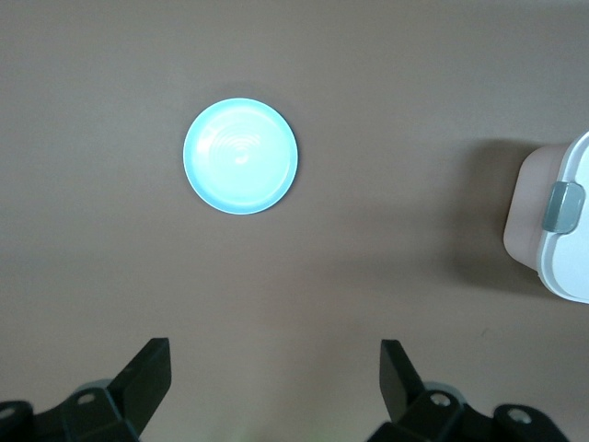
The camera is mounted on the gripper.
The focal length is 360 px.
The width of the blue plate is 0.188 metres.
In terms of distance to the camera, between the white box and the blue plate the larger belongs to the blue plate.
